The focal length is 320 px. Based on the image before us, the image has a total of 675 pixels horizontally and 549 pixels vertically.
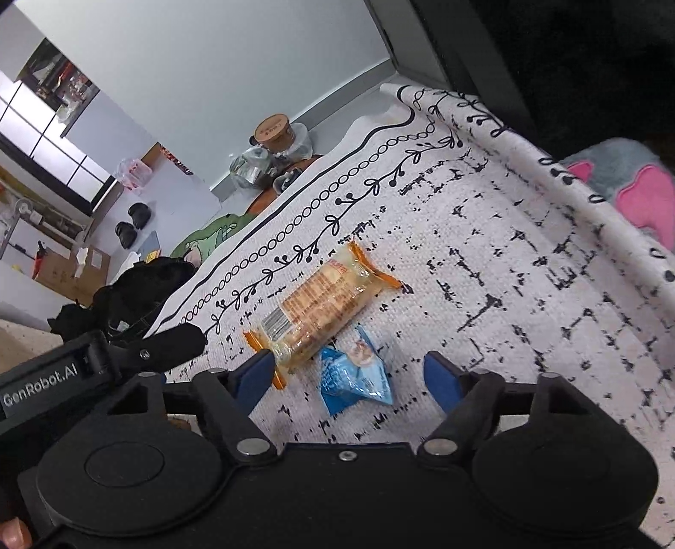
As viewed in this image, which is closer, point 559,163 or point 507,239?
point 559,163

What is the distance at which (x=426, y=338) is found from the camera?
0.185 metres

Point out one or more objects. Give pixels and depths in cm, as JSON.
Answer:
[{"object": "orange cracker pack", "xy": [322, 304], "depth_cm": 20.0}, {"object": "small blue packet", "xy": [352, 377], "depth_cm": 16.5}, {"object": "patterned cloth", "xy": [510, 261], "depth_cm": 17.3}]

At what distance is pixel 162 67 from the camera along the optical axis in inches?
30.75

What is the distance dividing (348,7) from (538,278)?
121.1cm

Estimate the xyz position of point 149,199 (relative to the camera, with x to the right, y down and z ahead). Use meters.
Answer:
(-1.166, -0.463, 1.693)

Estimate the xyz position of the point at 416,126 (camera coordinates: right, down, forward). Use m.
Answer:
(0.071, -0.135, 0.262)

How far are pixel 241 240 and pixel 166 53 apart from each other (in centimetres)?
94.6

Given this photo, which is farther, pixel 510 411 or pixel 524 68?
pixel 524 68

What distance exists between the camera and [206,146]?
1.078 m

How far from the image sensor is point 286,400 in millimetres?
216

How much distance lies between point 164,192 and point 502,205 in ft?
6.088

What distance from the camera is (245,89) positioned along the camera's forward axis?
3.209ft

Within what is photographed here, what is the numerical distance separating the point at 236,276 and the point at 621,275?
0.977 ft

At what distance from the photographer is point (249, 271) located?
0.280 m

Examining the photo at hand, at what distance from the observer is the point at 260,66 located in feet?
3.074

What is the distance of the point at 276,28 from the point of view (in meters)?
0.849

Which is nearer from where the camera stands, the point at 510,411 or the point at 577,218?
the point at 510,411
